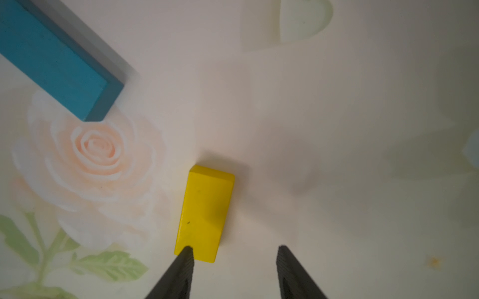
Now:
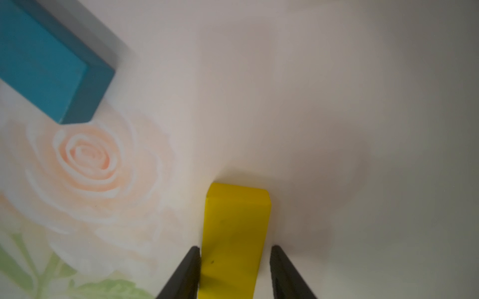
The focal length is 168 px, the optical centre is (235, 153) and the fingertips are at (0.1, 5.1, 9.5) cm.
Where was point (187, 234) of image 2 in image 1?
[172, 207]
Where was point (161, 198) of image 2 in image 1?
[154, 180]
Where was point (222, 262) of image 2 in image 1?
[196, 223]
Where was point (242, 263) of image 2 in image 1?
[210, 224]
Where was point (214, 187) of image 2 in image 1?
[195, 168]
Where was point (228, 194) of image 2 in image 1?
[204, 171]
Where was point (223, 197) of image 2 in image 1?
[202, 174]
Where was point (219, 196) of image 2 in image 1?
[198, 173]
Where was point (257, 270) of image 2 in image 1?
[222, 230]
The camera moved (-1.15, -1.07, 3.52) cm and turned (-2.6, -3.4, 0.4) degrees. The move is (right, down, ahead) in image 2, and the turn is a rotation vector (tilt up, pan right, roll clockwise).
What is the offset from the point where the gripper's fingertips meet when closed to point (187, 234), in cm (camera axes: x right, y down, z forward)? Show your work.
In image 1: (172, 207)
Lens distortion: small
Without the rotation = (172, 207) rotated by (2.6, 3.4, -0.4) degrees = (184, 198)
Parallax in y = 198 - 234 = -36 px
Pixels from centre = 198 - 153 = 45 px
Depth = (focal length * move down - pixels from centre * move ahead) / parallax = (168 * (-1.07) - 45 * 3.52) / (-36) = (-179.76 - 158.4) / (-36) = -338.16 / (-36) = 9.4 cm
Right of the camera ≈ -2.7 cm
Down from the camera ≈ 4.2 cm
From the fingertips = (right, down, depth) - fingertips = (-2.7, 4.2, 9.4) - (0.1, 5.1, 9.5) = (-2.8, -0.9, -0.1) cm
Would the fingertips close on that exact spot? maybe
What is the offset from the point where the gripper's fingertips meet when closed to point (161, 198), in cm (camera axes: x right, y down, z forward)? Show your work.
In image 1: (154, 180)
Lens distortion: small
Without the rotation = (154, 180) rotated by (2.6, 3.4, -0.4) degrees = (167, 172)
Parallax in y = 172 - 198 = -26 px
Pixels from centre = 172 - 153 = 19 px
Depth = (focal length * move down - pixels from centre * move ahead) / parallax = (168 * (-1.07) - 19 * 3.52) / (-26) = (-179.76 - 66.88) / (-26) = -246.64 / (-26) = 9.5 cm
Right of the camera = (x - centre x) * depth / focal length = (161 - 235) * 9.5 / 168 = -4.2 cm
Down from the camera = (y - centre y) * depth / focal length = (198 - 153) * 9.5 / 168 = 2.5 cm
From the fingertips = (right, down, depth) - fingertips = (-4.2, 2.5, 9.5) - (0.1, 5.1, 9.5) = (-4.3, -2.6, 0.0) cm
Would the fingertips close on that exact spot? no
